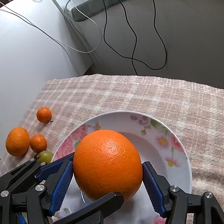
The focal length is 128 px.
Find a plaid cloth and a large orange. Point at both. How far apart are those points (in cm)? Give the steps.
Plaid cloth: pixel (208, 115), depth ≈ 14.0 cm
Large orange: pixel (107, 158), depth ≈ 9.4 cm
Gap in the image plane ≈ 15.5 cm
Depth gap = 14.0 - 9.4 = 4.6 cm
Distance = √(gap in the image plane² + depth gap²) = √(15.5² + 4.6²) = 16.2 cm
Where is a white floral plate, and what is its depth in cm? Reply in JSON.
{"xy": [178, 144], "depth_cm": 11.4}
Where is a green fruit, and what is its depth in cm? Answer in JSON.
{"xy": [45, 156], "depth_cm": 19.9}
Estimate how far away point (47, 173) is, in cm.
12.7
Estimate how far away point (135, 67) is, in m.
0.50
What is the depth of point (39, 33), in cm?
34.2
